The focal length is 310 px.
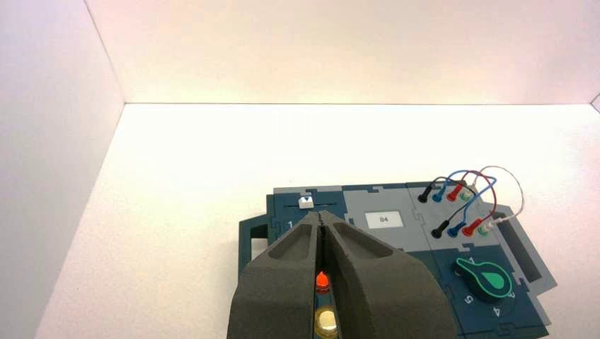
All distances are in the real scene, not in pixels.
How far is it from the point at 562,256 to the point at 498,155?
0.224 m

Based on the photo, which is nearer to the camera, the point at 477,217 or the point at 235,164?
the point at 477,217

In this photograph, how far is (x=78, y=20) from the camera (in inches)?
19.01

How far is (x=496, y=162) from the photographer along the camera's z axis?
0.624 metres

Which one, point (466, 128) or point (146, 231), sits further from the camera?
point (466, 128)

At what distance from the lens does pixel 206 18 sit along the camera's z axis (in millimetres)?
534

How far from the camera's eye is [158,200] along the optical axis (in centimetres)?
50.9

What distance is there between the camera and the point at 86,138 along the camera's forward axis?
49.9cm

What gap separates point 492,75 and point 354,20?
14.07 inches

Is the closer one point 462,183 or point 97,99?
point 462,183

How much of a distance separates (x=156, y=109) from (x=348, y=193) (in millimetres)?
456

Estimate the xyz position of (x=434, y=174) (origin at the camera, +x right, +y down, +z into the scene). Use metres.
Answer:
(0.260, 0.004, 0.591)

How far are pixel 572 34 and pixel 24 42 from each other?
92.6cm

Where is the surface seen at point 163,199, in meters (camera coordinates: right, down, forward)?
(-0.226, 0.046, 0.511)

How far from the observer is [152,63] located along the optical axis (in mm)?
590

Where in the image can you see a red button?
(322, 281)

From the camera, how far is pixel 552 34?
60.9cm

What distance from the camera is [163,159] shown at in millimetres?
563
